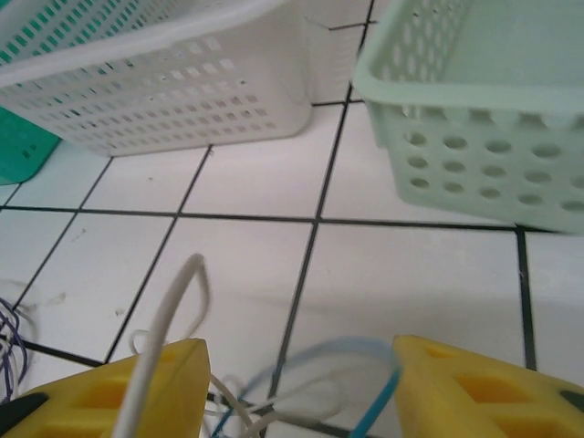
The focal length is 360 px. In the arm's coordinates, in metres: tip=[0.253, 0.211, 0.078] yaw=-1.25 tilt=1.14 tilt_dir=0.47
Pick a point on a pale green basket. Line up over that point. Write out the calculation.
Pale green basket: at (473, 150)
Spot straight below the gripper: (354, 406)
Offset right in the picture ≈ 0.064 m
Offset up in the picture ≈ 0.073 m
Picture right, in the arm's axes = (cos(yaw), sin(yaw)) = (cos(-1.25), sin(-1.25)) = (0.315, -0.949)
Picture up, in the arm's axes = (-sin(yaw), cos(yaw)) = (0.949, 0.315)
Move = offset right * picture right + offset up * picture up = 0.064 * (0.315, -0.949) + 0.073 * (0.949, 0.315) = (0.089, -0.038) m
Goal = tip + move = (0.253, 0.211) + (0.089, -0.038) = (0.342, 0.173) m
Length of the move = sqrt(0.089^2 + (-0.038)^2) = 0.097 m
Already lined up (within 0.02 m)? 0.097 >= 0.02, so no
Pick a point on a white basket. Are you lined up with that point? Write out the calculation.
White basket: at (120, 77)
Spot straight below the gripper: (354, 406)
Offset right in the picture ≈ -0.092 m
Offset up in the picture ≈ 0.152 m
Picture right, in the arm's axes = (cos(yaw), sin(yaw)) = (cos(-1.25), sin(-1.25)) = (0.315, -0.949)
Picture up, in the arm's axes = (-sin(yaw), cos(yaw)) = (0.949, 0.315)
Move = offset right * picture right + offset up * picture up = -0.092 * (0.315, -0.949) + 0.152 * (0.949, 0.315) = (0.115, 0.135) m
Goal = tip + move = (0.253, 0.211) + (0.115, 0.135) = (0.368, 0.346) m
Length of the move = sqrt(0.115^2 + 0.135^2) = 0.177 m
Lined up (within 0.02 m)? 0.177 >= 0.02, so no
